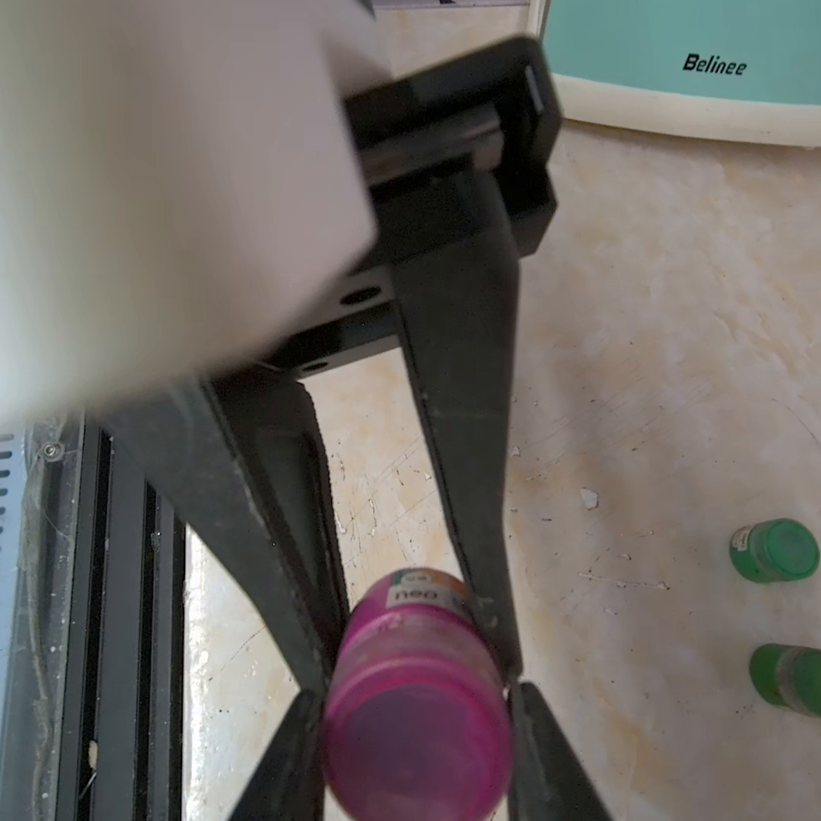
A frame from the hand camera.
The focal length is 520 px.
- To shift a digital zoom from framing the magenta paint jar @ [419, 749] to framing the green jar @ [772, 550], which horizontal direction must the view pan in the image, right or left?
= right
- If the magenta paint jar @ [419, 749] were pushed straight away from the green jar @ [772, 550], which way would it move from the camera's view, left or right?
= left
